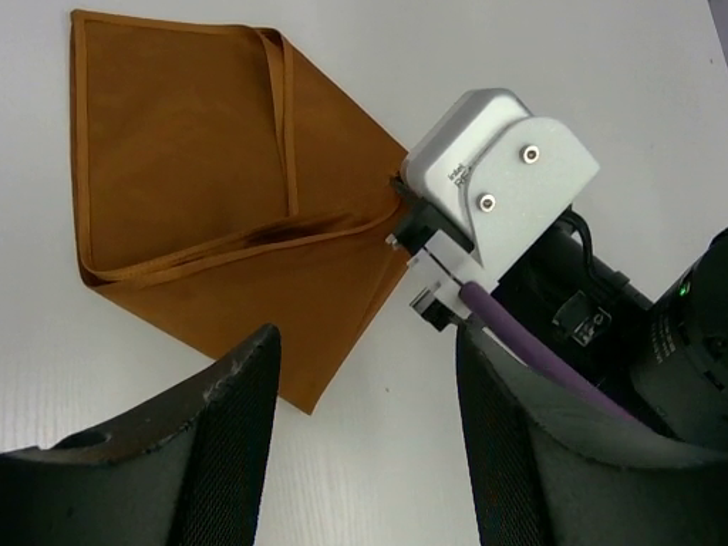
Input: depth from camera for the spot at pixel <238, 327>
Reply in plain English.
Output: The spot at pixel <238, 327> sits 42.5cm from the camera.
Input: depth from camera for the spot at pixel <49, 40>
Reply in plain English.
Output: The spot at pixel <49, 40> sits 42.1cm from the camera.
Input: depth from camera for the spot at pixel <255, 161>
Reply in plain English.
Output: The spot at pixel <255, 161> sits 45.9cm from the camera.
Input: depth from camera for the spot at pixel <663, 414>
Reply in plain English.
Output: The spot at pixel <663, 414> sits 18.0cm from the camera.
Input: depth from camera for the spot at pixel <703, 249>
Reply in plain English.
Output: The spot at pixel <703, 249> sits 63.6cm from the camera.
